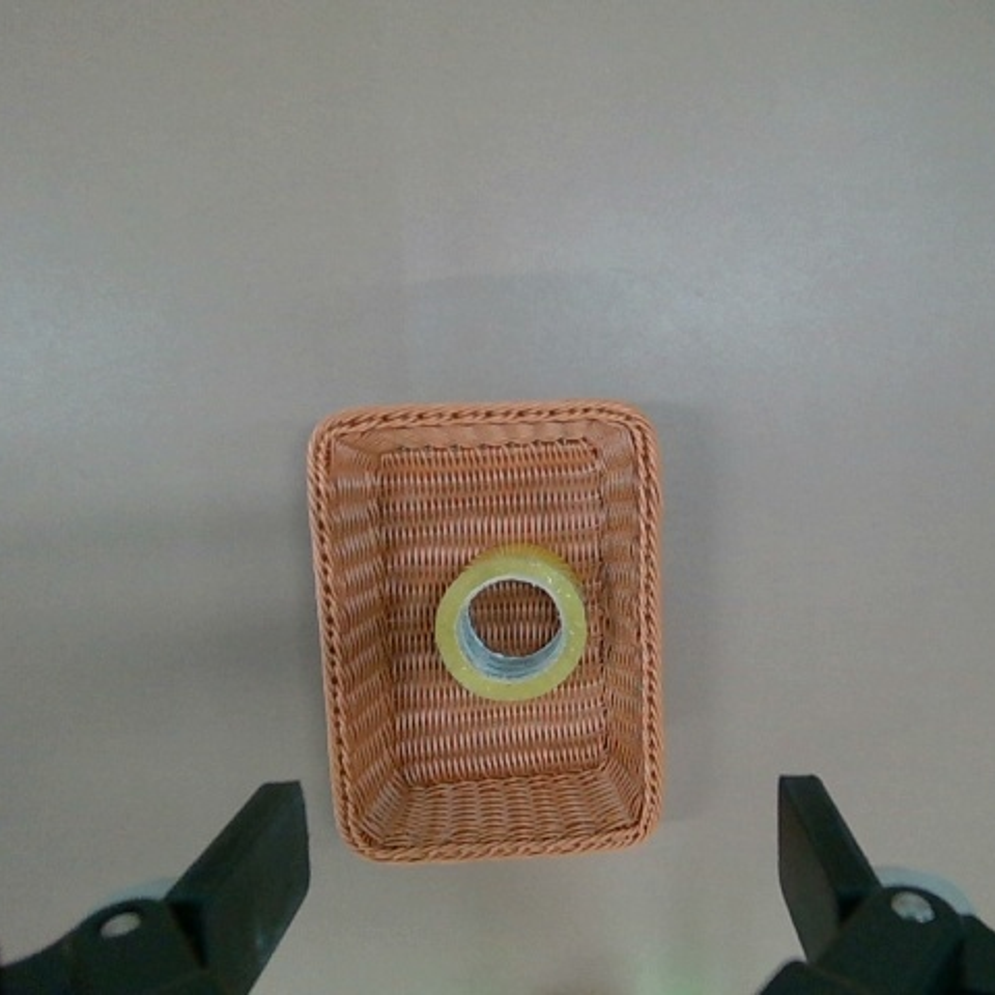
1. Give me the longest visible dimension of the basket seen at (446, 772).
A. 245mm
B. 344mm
B
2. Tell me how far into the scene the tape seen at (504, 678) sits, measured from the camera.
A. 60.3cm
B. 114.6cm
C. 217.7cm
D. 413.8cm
A
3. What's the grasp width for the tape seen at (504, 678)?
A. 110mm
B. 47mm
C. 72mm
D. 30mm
A
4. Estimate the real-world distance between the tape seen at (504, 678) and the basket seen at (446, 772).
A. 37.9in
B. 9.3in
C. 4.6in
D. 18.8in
C
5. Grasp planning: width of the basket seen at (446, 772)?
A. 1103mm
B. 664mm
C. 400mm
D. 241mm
D
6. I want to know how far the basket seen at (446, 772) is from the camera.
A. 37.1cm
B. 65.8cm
B
